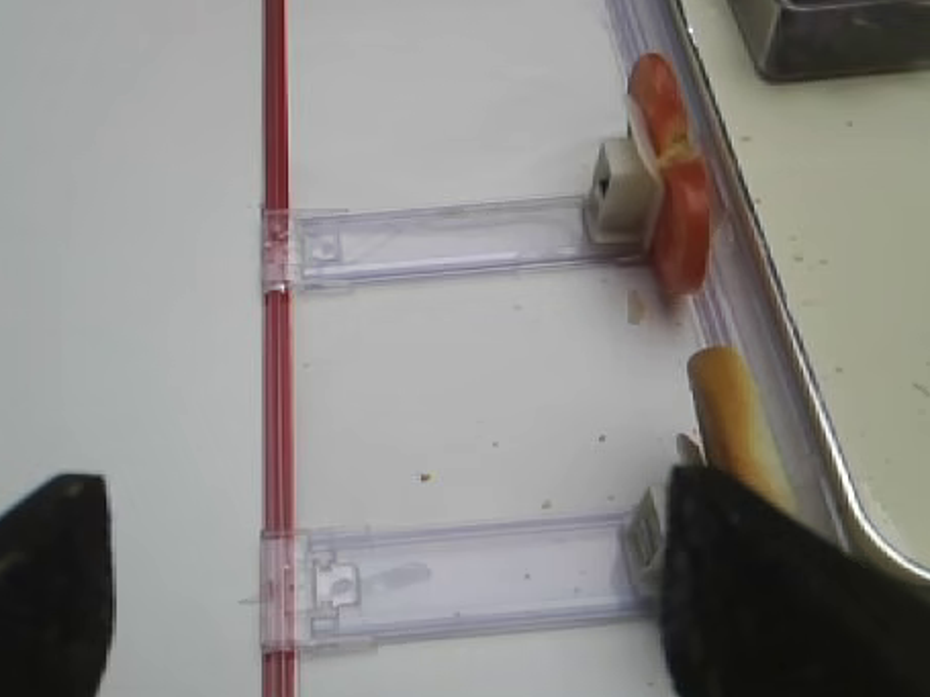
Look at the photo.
In the real world, the longest dimension of the tomato slice at [679, 242] is about 5 cm.
The tomato slice at [679, 242] and the red strip at [281, 452] are 16 cm apart.
